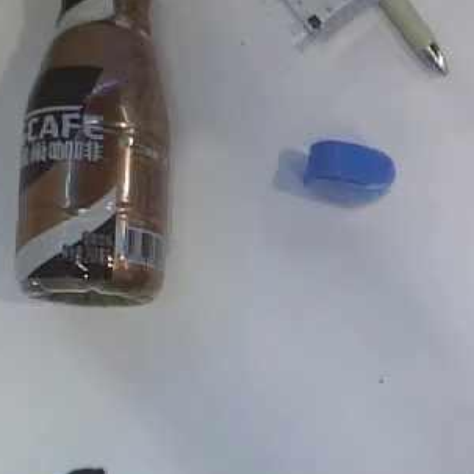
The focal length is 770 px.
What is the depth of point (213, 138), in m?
0.360
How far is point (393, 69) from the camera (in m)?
0.380
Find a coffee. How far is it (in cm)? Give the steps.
Pixel: (91, 160)
Endpoints: (22, 133), (169, 140)
Apparent span = sqrt((169 - 22)^2 + (140 - 133)^2) = 147 px
True span: about 5.7 cm
Distance from the camera = focal length * true span / apparent span = 770 * 5.7 / 147 = 29.9 cm
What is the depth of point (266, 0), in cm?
36.9
